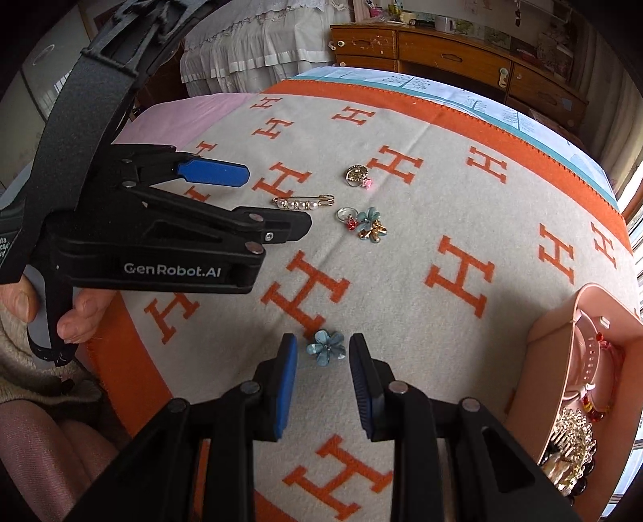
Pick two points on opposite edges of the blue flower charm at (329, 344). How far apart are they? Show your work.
True size ~ 2.3 cm
Opposite edges: (308, 354), (344, 338)
Size in pixels = sqrt((344 - 308)**2 + (354 - 338)**2) = 39 px
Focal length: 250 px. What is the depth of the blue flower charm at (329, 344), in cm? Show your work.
Depth = focal length * true size / size in pixels = 250 * 2.3 / 39 = 14.7 cm
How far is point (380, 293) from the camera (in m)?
0.149
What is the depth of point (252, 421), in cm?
6.8
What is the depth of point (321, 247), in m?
0.172
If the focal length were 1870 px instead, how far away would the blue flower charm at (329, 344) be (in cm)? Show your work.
Depth = focal length * true size / size in pixels = 1870 * 2.3 / 39 = 110.3 cm
